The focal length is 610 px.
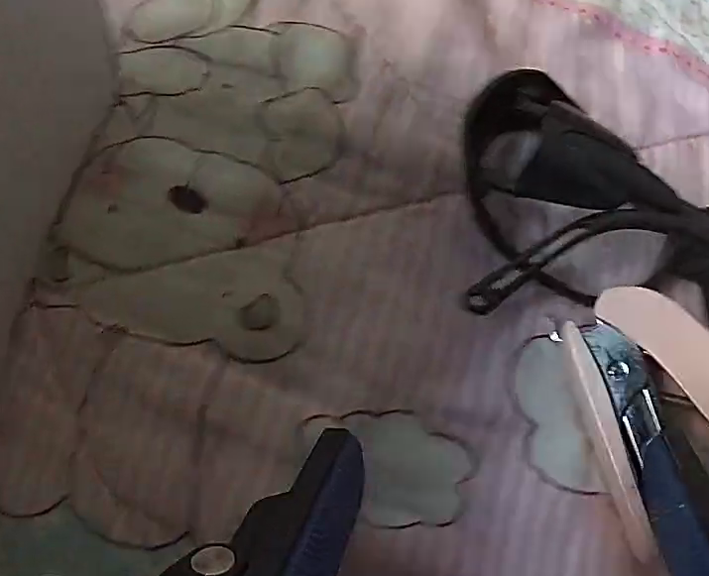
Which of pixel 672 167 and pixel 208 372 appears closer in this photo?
pixel 208 372

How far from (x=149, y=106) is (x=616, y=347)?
0.138 m

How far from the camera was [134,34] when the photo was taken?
169mm

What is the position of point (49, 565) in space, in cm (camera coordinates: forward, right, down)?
(11.2, -7.1, 5.9)

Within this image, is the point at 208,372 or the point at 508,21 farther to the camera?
the point at 508,21

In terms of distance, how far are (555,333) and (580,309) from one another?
10 mm

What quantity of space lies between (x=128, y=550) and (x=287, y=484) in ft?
0.127

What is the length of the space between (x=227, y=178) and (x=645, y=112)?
13.2 cm

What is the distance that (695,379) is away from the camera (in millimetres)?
118

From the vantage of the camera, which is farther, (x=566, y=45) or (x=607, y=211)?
(x=566, y=45)

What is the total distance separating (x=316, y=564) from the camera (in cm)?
9.0

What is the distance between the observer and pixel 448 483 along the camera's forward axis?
12.8cm

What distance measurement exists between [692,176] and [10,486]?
0.684 feet

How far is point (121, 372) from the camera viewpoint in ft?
0.430

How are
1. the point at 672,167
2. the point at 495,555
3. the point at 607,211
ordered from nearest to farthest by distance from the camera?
the point at 495,555 → the point at 607,211 → the point at 672,167

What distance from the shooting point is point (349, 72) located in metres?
0.170

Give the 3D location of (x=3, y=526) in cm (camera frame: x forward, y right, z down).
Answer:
(11.4, -8.3, 5.2)

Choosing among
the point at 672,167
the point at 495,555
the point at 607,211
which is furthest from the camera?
the point at 672,167

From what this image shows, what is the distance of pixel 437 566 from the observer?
0.394ft

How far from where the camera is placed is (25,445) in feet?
0.401

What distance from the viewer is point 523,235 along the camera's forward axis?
6.04 inches

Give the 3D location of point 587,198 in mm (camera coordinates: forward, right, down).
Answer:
(141, 57, -22)

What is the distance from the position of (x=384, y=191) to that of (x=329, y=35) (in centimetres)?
5.8
